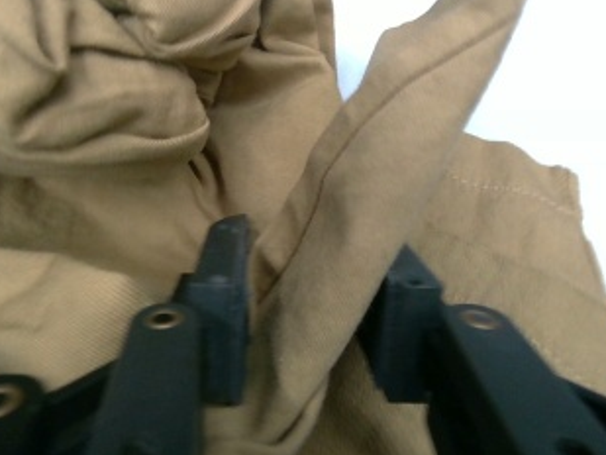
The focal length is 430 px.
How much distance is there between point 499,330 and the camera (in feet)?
0.23

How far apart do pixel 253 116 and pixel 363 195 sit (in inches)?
2.02

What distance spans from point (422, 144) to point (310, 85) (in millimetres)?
51

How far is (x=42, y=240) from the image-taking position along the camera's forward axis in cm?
9.7

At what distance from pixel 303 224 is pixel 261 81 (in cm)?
4.7

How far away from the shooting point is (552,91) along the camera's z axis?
174 millimetres

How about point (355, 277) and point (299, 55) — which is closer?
point (355, 277)

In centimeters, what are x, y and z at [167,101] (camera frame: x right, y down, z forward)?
(-3.2, -3.0, 9.7)

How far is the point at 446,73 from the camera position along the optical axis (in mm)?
76

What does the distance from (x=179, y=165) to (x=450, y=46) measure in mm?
67

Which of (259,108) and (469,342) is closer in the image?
(469,342)

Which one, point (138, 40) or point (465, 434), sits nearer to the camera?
point (465, 434)

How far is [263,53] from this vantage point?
0.372 ft

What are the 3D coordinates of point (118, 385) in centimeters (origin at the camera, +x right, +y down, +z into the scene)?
(-2.3, 2.0, 5.1)

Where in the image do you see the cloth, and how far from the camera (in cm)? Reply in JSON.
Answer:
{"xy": [46, 101], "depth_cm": 8.5}

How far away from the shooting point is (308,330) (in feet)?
0.26

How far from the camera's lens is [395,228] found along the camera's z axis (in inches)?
3.05

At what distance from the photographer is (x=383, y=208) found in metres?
0.08
